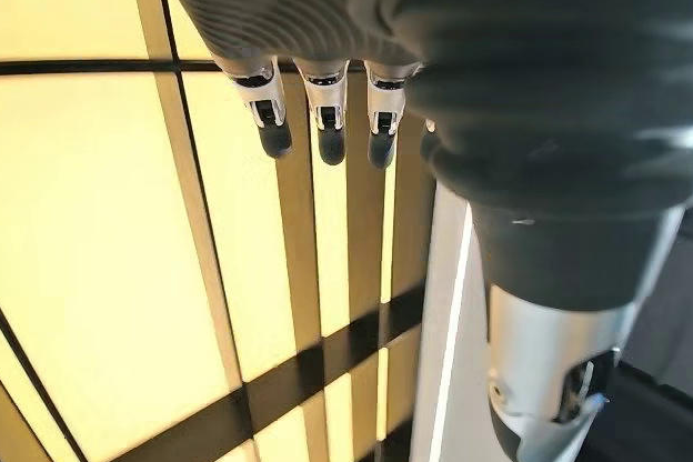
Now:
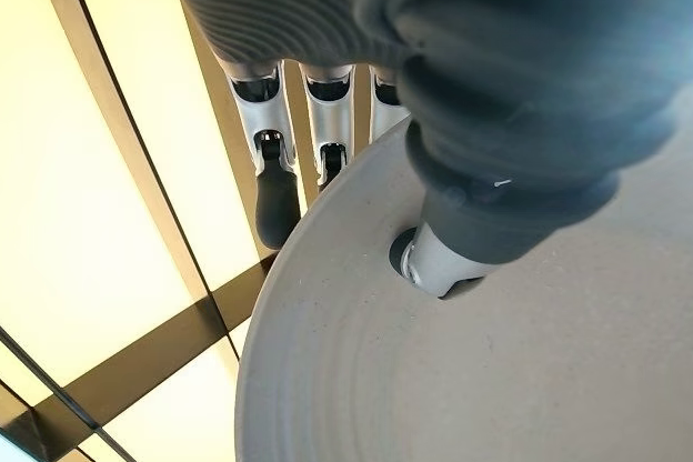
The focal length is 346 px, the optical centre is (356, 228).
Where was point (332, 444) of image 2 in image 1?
out of view
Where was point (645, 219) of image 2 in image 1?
out of view
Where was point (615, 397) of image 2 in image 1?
out of view
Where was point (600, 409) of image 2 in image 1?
out of view
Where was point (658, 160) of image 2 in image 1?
out of view
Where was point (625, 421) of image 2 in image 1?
out of view
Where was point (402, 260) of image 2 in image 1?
out of view
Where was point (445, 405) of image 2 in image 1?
out of view
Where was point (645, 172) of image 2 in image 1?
out of view
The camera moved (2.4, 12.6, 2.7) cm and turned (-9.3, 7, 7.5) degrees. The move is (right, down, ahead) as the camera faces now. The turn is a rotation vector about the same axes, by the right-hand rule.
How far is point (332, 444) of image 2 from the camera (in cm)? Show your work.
In image 1: out of view, so can't triangulate
Depth ≈ 9.3 cm
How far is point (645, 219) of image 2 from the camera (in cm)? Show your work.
In image 1: out of view, so can't triangulate
Depth ≈ 7.7 cm
